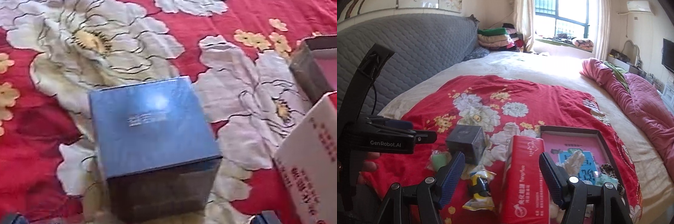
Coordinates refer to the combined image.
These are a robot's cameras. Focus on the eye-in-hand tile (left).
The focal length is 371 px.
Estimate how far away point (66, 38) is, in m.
0.35
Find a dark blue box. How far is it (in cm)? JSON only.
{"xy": [155, 148], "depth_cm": 22.7}
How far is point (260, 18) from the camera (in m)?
0.41
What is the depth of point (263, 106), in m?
0.33
